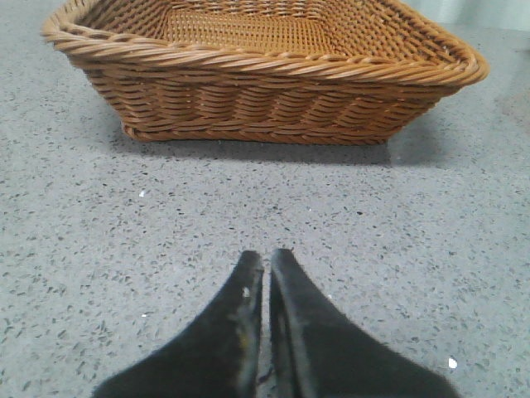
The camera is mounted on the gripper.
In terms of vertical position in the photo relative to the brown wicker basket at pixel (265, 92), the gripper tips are further down.
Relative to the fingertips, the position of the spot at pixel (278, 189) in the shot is higher.
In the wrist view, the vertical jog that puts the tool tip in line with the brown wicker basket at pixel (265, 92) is 4 cm up.
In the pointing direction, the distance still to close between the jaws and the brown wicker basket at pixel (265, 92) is 12 cm.
